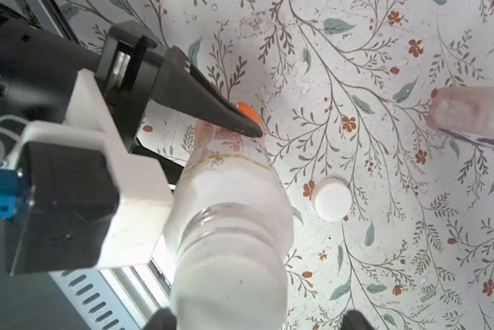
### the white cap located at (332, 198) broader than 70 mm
no

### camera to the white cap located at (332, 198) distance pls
roughly 318 mm

